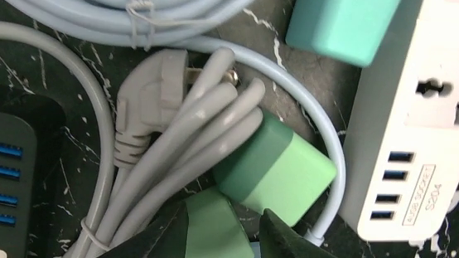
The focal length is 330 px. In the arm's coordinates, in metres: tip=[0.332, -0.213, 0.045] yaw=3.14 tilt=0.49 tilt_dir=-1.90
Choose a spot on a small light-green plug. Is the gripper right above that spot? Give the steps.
Small light-green plug: pixel (214, 238)
Where the gripper would land: (221, 210)
Offset right in the picture ≈ -0.004 m
Offset up in the picture ≈ -0.013 m
Picture right, in the arm's axes = (cos(yaw), sin(yaw)) = (cos(3.14), sin(3.14)) = (-1.000, 0.002)
Picture up, in the arm's axes = (-sin(yaw), cos(yaw)) = (-0.002, -1.000)
Move = offset right · picture right + offset up · picture up = -0.004 · (-1.000, 0.002) + (-0.013) · (-0.002, -1.000) = (0.004, 0.013) m
New position = tip + move = (0.332, -0.213) + (0.004, 0.013) = (0.336, -0.200) m
Distance to move = √(0.004² + 0.013²) = 0.014 m
Lined up (within 0.02 m)? 0.014 < 0.02, so yes
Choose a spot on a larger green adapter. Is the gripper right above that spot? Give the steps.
Larger green adapter: pixel (280, 167)
Where the gripper would land: (221, 210)
Offset right in the picture ≈ 0.026 m
Offset up in the picture ≈ 0.020 m
Picture right, in the arm's axes = (cos(yaw), sin(yaw)) = (cos(3.14), sin(3.14)) = (-1.000, 0.002)
Picture up, in the arm's axes = (-sin(yaw), cos(yaw)) = (-0.002, -1.000)
Move = offset right · picture right + offset up · picture up = 0.026 · (-1.000, 0.002) + 0.020 · (-0.002, -1.000) = (-0.026, -0.020) m
New position = tip + move = (0.332, -0.213) + (-0.026, -0.020) = (0.306, -0.233) m
Distance to move = √((-0.026)² + (-0.020)²) = 0.033 m
Lined up (within 0.02 m)? 0.033 ≥ 0.02, so no
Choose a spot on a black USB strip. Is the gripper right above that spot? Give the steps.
Black USB strip: pixel (0, 176)
Where the gripper would land: (221, 210)
Offset right in the picture ≈ -0.087 m
Offset up in the picture ≈ 0.025 m
Picture right, in the arm's axes = (cos(yaw), sin(yaw)) = (cos(3.14), sin(3.14)) = (-1.000, 0.002)
Picture up, in the arm's axes = (-sin(yaw), cos(yaw)) = (-0.002, -1.000)
Move = offset right · picture right + offset up · picture up = -0.087 · (-1.000, 0.002) + 0.025 · (-0.002, -1.000) = (0.087, -0.025) m
New position = tip + move = (0.332, -0.213) + (0.087, -0.025) = (0.419, -0.238) m
Distance to move = √(0.087² + (-0.025)²) = 0.091 m
Lined up (within 0.02 m)? 0.091 ≥ 0.02, so no
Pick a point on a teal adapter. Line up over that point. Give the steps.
Teal adapter: pixel (344, 6)
Where the gripper would land: (221, 210)
Offset right in the picture ≈ 0.041 m
Offset up in the picture ≈ 0.084 m
Picture right, in the arm's axes = (cos(yaw), sin(yaw)) = (cos(3.14), sin(3.14)) = (-1.000, 0.002)
Picture up, in the arm's axes = (-sin(yaw), cos(yaw)) = (-0.002, -1.000)
Move = offset right · picture right + offset up · picture up = 0.041 · (-1.000, 0.002) + 0.084 · (-0.002, -1.000) = (-0.041, -0.084) m
New position = tip + move = (0.332, -0.213) + (-0.041, -0.084) = (0.291, -0.297) m
Distance to move = √((-0.041)² + (-0.084)²) = 0.093 m
Lined up before moving (within 0.02 m)? 0.093 ≥ 0.02, so no
